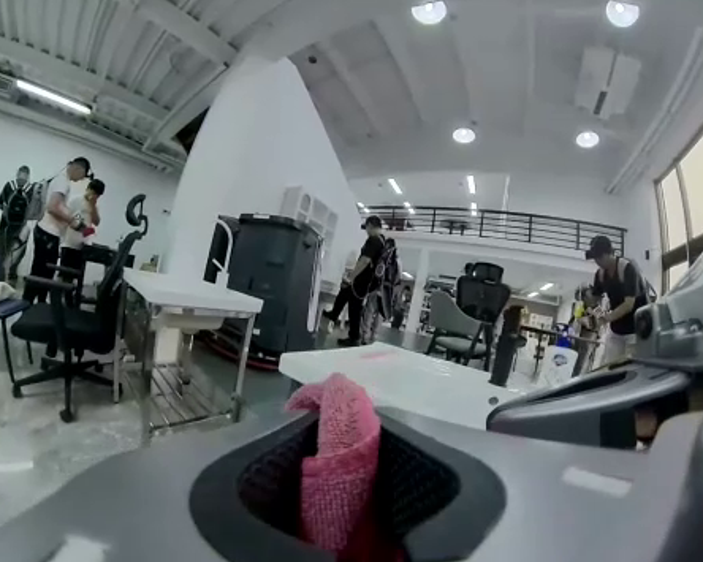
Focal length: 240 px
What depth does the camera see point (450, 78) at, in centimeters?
Roughly 441.0 centimeters
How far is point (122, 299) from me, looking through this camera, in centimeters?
Roughly 91.2 centimeters
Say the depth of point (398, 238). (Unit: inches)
Roughly 257.3 inches
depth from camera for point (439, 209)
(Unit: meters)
Roughly 6.522 meters
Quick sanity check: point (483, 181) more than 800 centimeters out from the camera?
No
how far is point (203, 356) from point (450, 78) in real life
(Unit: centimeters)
Roughly 688.9 centimeters
